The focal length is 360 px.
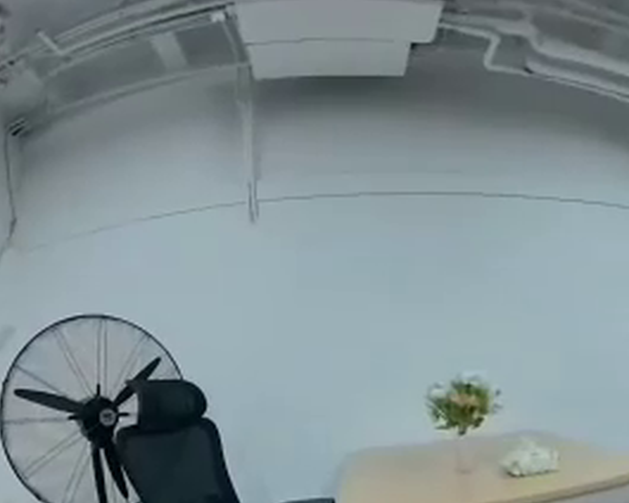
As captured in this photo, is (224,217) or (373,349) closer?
(373,349)

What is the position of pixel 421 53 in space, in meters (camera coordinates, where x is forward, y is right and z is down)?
(2.097, 0.541, -1.191)

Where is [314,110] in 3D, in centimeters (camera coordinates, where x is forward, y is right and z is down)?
(228.3, -2.4, -83.9)

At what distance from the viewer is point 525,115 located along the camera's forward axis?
2.162m

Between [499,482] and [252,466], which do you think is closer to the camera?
[499,482]

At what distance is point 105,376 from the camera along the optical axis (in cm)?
133.0

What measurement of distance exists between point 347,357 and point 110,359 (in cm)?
103.5

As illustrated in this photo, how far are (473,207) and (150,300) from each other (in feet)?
5.919

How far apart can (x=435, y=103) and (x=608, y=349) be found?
1.831 metres

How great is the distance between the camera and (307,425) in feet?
5.367

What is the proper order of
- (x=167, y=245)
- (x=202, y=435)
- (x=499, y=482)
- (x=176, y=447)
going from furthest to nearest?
1. (x=167, y=245)
2. (x=202, y=435)
3. (x=176, y=447)
4. (x=499, y=482)

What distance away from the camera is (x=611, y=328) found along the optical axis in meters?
1.581

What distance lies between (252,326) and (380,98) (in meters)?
1.530

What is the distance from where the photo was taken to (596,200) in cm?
189.2

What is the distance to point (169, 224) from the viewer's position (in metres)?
2.123

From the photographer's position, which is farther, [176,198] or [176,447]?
[176,198]

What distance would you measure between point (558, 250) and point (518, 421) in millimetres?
1029

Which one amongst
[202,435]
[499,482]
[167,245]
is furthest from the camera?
[167,245]

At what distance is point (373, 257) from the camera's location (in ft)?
6.201

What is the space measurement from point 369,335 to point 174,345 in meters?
1.007

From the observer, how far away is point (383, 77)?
7.663 feet

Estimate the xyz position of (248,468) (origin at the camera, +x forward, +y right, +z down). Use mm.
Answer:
(1610, -389, 1027)

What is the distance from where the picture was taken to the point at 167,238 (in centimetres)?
209.5
